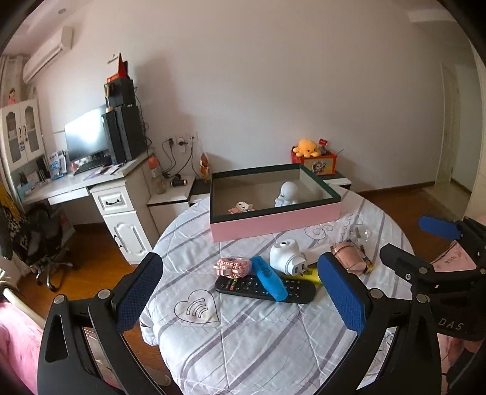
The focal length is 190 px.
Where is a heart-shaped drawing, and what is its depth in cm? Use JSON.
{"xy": [198, 309], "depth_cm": 23.2}
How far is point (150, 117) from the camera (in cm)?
122.9
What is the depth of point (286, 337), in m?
0.182
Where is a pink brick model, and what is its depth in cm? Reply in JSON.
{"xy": [230, 266], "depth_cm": 25.9}
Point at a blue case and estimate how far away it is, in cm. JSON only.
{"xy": [272, 283], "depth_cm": 23.3}
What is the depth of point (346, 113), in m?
1.314
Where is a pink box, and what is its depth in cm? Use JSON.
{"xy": [257, 187], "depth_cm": 55.1}
